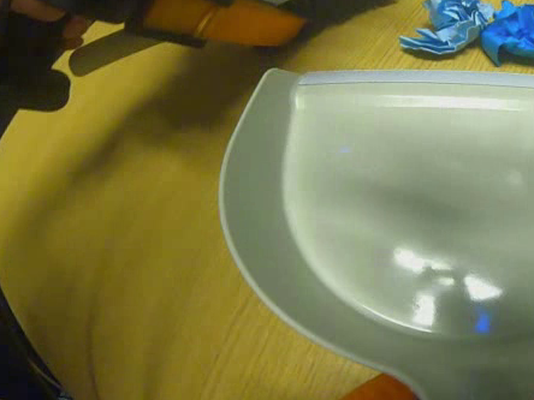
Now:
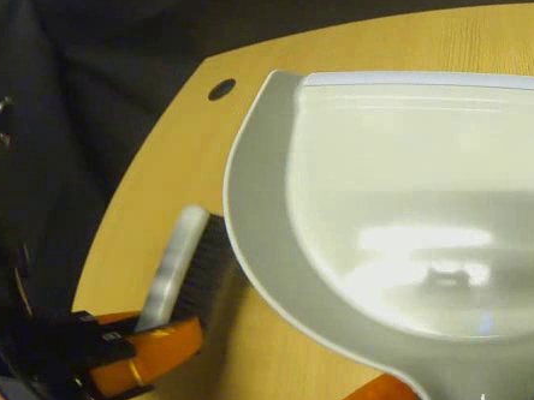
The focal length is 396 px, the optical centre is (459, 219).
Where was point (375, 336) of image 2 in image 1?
moved
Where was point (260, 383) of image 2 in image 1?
hidden
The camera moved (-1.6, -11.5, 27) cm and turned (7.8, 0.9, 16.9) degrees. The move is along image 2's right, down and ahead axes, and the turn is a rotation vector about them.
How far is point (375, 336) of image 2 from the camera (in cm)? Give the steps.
In image 1: it moved, so can't triangulate
Depth by eye ≈ 12.8 cm
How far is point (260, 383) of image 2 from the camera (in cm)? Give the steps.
In image 1: hidden, so can't triangulate
Depth by eye ≈ 21.5 cm
